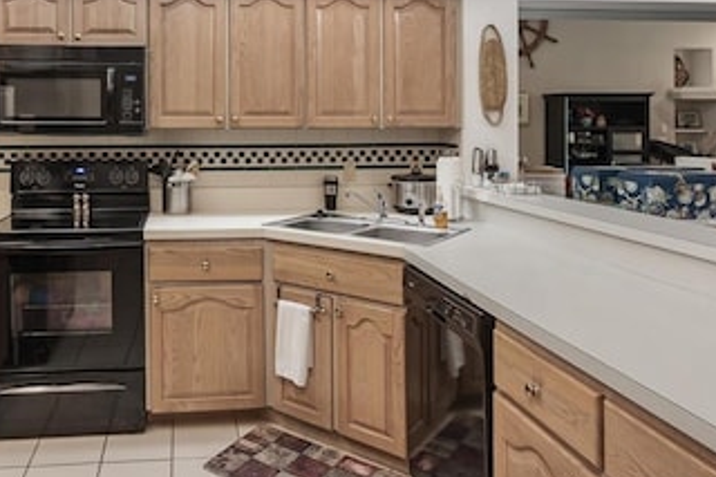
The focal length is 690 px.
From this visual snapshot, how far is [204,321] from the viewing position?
305 cm

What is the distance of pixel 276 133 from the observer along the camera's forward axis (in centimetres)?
368

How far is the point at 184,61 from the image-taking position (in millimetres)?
3212

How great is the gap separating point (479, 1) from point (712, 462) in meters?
2.75

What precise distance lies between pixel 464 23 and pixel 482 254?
1.44 meters

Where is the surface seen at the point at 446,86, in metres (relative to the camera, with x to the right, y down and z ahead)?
(0.42, -0.77, 3.57)

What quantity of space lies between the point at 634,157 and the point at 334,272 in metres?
2.49

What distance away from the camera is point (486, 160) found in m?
3.64

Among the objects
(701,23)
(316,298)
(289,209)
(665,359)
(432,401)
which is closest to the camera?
(665,359)

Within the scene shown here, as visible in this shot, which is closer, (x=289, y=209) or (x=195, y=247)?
(x=195, y=247)

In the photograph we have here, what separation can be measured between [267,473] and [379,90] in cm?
185

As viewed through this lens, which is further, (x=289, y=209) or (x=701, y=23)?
(x=701, y=23)

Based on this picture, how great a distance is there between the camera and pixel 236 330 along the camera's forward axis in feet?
10.2

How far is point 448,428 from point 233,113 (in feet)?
5.87

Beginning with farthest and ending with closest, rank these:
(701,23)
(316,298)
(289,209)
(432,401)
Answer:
(701,23) → (289,209) → (316,298) → (432,401)

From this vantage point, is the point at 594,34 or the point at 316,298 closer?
the point at 316,298

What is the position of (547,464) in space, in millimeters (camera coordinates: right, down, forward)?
(417, 517, 1775)

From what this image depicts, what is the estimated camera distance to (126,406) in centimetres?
297

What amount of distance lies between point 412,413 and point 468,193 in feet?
3.89

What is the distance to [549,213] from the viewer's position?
2784 millimetres

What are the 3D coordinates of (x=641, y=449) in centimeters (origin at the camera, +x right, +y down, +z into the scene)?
(50, 38, 144)

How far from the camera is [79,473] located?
2.65 m

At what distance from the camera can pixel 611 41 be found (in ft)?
14.5
